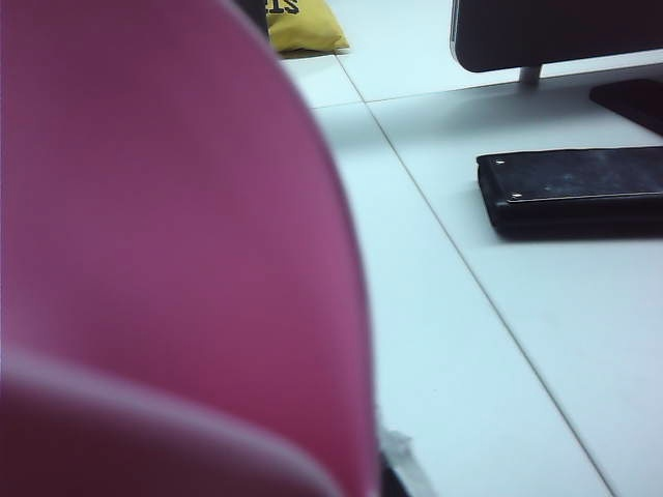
The distance from the camera to the spot at pixel 386,172 is four hundred eighteen millimetres.
The distance from the camera to the spot at pixel 342,116 is five hundred sixteen millimetres.
From the spot at pixel 469,195 to the spot at pixel 621,424 it is two hundred five millimetres.
From where the picture was taken, the spot at pixel 621,424 is about two hundred twenty-one millimetres away.
Comparing how far the spot at pixel 509,448 and the spot at pixel 413,175 are from the camera, the nearer is the spot at pixel 509,448.
The distance from the camera to the spot at pixel 431,326 is two hundred seventy-five millimetres.
